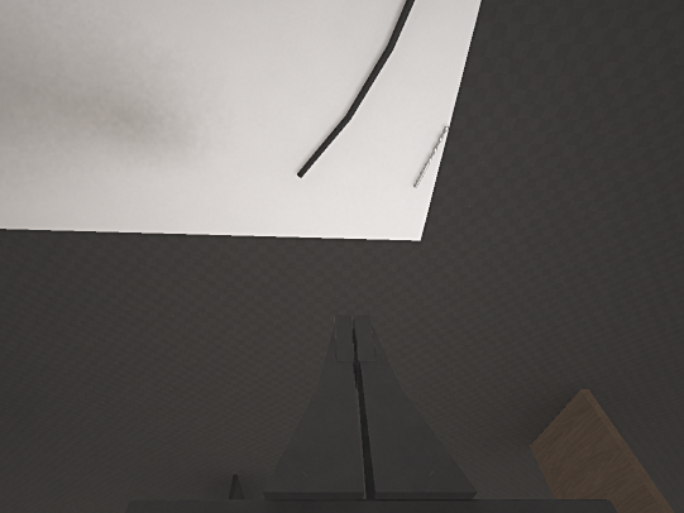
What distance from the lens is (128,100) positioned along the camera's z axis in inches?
8.85

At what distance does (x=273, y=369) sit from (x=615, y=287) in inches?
65.24

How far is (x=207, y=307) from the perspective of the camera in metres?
1.495

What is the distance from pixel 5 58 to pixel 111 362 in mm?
1929

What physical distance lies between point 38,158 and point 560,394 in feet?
8.235

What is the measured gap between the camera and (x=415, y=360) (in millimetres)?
1783

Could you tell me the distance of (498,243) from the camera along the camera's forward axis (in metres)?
1.363

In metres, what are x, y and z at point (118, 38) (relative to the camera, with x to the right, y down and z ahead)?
(-0.138, -0.133, 0.205)

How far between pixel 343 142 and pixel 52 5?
0.190m

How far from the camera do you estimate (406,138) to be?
9.86 inches

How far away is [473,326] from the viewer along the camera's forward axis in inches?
64.68

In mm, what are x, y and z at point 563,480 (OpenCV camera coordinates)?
(1357, 1389, 2077)

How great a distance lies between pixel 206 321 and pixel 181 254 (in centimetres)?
39.1

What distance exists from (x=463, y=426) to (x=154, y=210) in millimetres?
2460

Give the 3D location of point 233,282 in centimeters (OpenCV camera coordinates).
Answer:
(-47.3, 11.5, 141.6)

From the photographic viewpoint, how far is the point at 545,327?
1669 mm

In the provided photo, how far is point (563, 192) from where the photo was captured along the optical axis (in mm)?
1249

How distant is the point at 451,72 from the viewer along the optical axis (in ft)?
0.748
